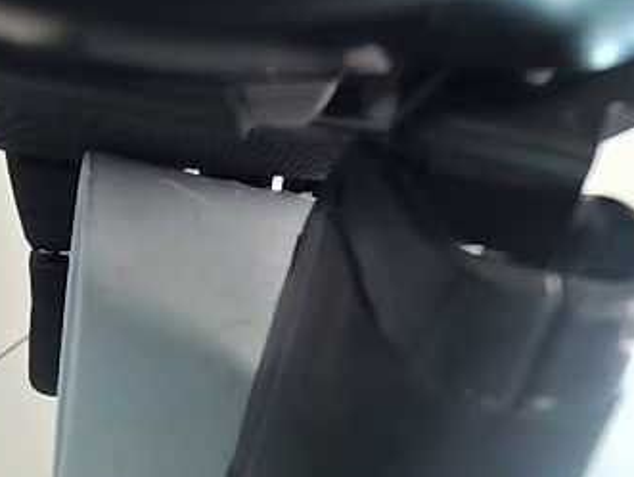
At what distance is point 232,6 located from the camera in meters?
0.04

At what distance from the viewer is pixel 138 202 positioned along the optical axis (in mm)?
88

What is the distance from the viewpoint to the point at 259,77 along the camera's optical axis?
0.05m

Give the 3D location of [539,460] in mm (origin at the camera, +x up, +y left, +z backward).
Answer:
(-20, -20, -52)

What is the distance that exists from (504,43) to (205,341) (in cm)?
5.9

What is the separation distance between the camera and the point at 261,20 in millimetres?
42

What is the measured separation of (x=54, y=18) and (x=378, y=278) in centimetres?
3.2

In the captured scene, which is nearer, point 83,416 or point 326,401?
point 326,401

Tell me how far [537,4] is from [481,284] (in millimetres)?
20

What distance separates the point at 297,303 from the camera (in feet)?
0.19

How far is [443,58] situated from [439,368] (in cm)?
2.5

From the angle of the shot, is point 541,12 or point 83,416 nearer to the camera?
point 541,12

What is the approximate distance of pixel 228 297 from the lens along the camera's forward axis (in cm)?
8.9

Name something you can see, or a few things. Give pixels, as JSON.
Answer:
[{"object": "cup", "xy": [154, 378]}]

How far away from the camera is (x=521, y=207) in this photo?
5.3cm

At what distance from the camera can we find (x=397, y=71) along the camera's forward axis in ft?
0.16

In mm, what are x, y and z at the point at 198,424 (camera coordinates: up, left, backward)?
(-30, 19, -88)
